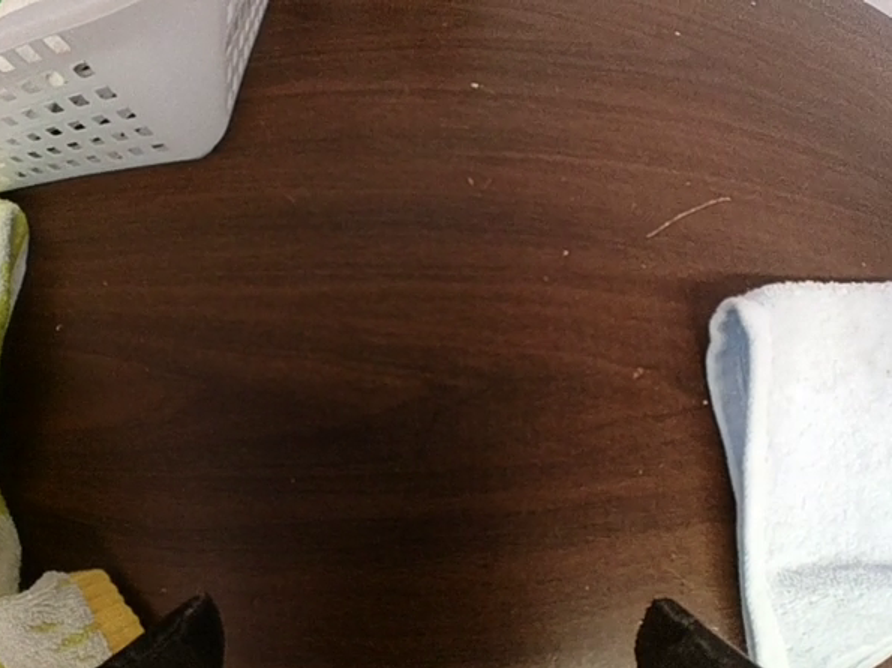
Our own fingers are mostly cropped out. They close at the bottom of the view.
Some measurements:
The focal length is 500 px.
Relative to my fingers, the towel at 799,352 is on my right.
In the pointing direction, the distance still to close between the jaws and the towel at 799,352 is 0.088 metres.
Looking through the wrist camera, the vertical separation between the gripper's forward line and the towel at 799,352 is 0.028 metres up.
